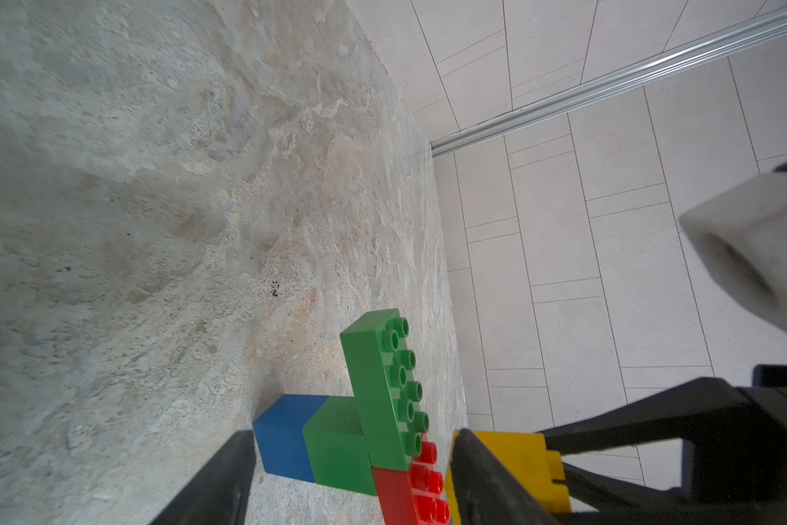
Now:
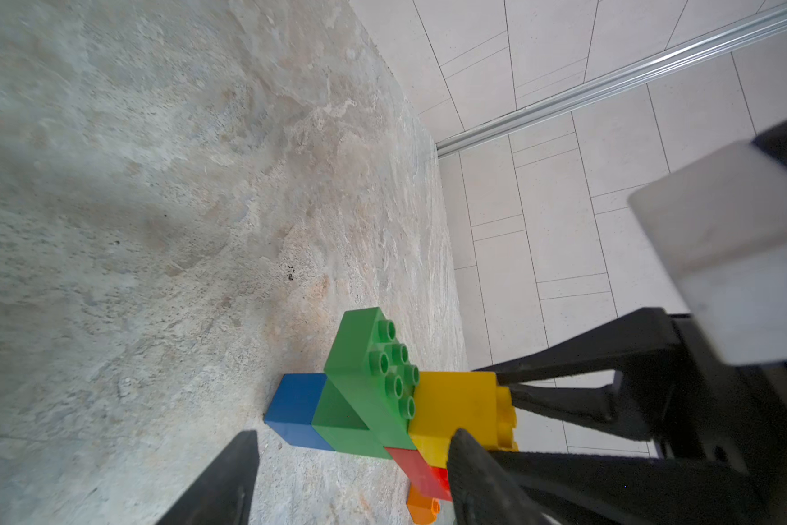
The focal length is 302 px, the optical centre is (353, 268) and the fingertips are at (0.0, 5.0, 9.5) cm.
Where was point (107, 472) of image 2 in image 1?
out of view
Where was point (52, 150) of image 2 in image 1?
out of view
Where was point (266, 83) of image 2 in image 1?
[249, 81]
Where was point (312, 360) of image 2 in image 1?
[297, 381]
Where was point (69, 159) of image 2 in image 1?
[6, 174]
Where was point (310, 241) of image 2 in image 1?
[297, 253]
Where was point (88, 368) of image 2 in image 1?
[28, 419]
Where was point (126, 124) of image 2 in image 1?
[80, 131]
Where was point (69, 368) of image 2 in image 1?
[2, 422]
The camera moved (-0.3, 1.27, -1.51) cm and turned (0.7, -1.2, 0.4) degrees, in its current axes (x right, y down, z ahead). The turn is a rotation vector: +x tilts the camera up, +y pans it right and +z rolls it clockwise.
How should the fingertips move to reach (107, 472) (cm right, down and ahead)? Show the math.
Same point in image 1: out of view, so can't triangulate
Estimated depth ≈ 11.6 cm
Right of the camera ≈ -9.4 cm
Down from the camera ≈ 7.3 cm
Offset = (right, down, depth) - fingertips = (-9.4, 7.3, 11.6) - (0.0, 5.0, 9.5) = (-9.4, 2.3, 2.1) cm
If I closed now, would that point be between the fingertips? no
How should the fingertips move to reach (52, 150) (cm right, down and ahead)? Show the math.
Same point in image 1: out of view, so can't triangulate
Estimated depth ≈ 11.7 cm
Right of the camera ≈ -11.6 cm
Down from the camera ≈ -4.3 cm
Offset = (right, down, depth) - fingertips = (-11.6, -4.3, 11.7) - (0.0, 5.0, 9.5) = (-11.6, -9.3, 2.2) cm
If I closed now, would that point be between the fingertips? no
